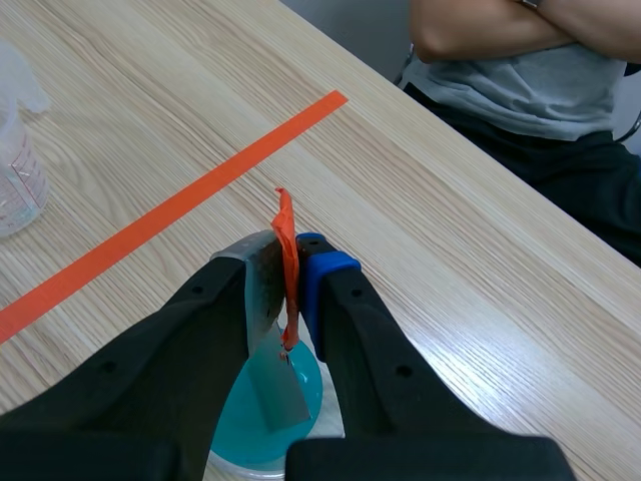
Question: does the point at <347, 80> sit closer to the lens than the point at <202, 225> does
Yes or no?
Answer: no

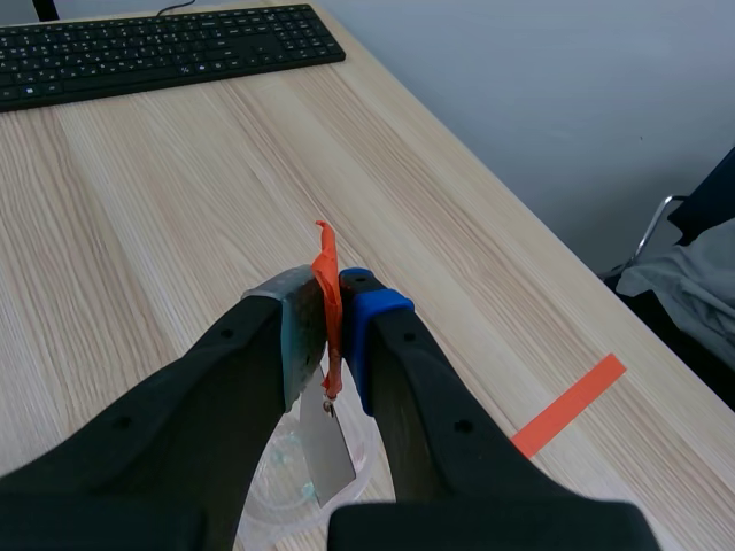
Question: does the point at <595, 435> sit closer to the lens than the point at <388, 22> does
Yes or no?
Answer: yes

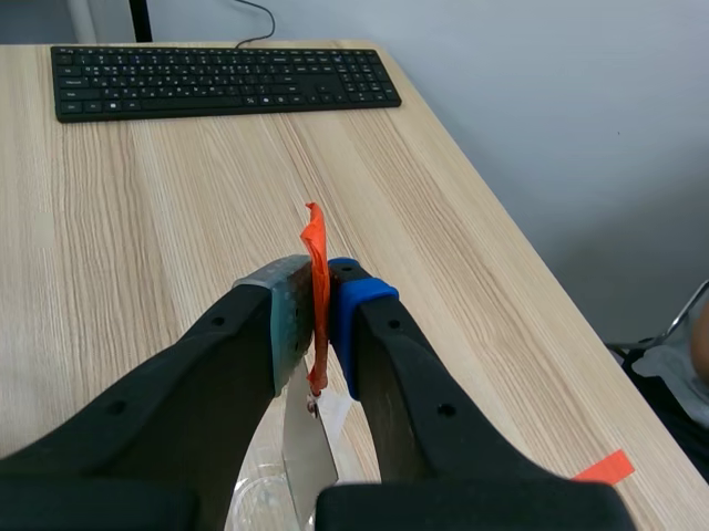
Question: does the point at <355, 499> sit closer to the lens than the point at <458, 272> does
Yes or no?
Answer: yes

